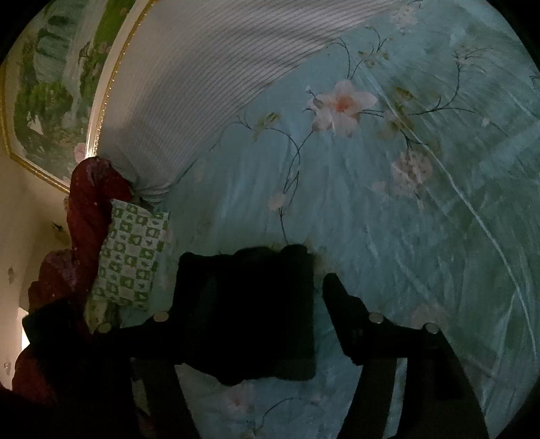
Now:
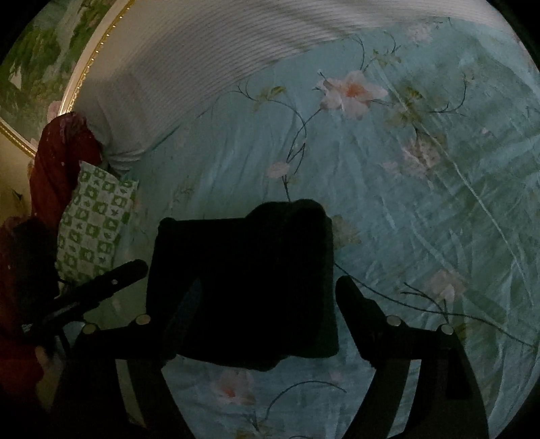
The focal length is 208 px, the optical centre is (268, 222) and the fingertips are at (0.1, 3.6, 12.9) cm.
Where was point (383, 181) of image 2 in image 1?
[370, 206]
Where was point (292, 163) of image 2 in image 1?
[288, 193]
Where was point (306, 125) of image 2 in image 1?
[300, 151]
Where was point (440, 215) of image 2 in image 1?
[429, 240]
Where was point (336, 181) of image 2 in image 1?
[325, 210]
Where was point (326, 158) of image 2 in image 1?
[316, 186]
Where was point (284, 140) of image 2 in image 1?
[281, 169]
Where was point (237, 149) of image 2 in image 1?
[243, 181]
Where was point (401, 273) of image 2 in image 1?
[381, 305]
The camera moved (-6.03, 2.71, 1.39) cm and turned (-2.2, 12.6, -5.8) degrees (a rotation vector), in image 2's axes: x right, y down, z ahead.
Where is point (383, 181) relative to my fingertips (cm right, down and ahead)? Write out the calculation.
Same point in image 1: (370, 206)
Lens distortion: too large to triangulate
Estimated depth ≈ 18.6 cm
Right of the camera ≈ 11.8 cm
Down from the camera ≈ -4.2 cm
From the fingertips = (right, down, depth) - fingertips = (11.8, -4.2, 18.6) - (0.1, 3.6, 12.9) = (11.7, -7.8, 5.7) cm
Between the fingers? no
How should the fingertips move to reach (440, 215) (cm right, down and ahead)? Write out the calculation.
Same point in image 1: (429, 240)
Lens distortion: too large to triangulate
Estimated depth ≈ 14.6 cm
Right of the camera ≈ 16.3 cm
Down from the camera ≈ -0.6 cm
From the fingertips = (right, down, depth) - fingertips = (16.3, -0.6, 14.6) - (0.1, 3.6, 12.9) = (16.2, -4.2, 1.7) cm
Between the fingers? no
